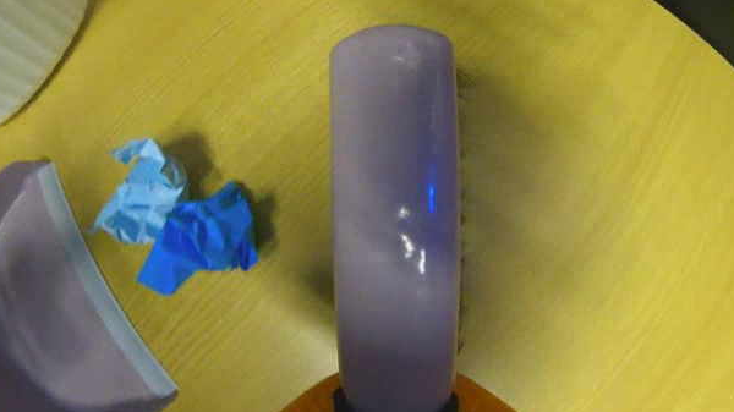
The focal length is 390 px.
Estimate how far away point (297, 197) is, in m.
0.204
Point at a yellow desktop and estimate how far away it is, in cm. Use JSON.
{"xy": [635, 191], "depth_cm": 19.6}
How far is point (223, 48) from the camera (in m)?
0.218
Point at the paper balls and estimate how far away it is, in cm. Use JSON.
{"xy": [176, 221], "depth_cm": 17.3}
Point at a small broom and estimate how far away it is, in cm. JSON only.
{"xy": [396, 228], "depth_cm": 9.8}
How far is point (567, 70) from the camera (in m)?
0.209
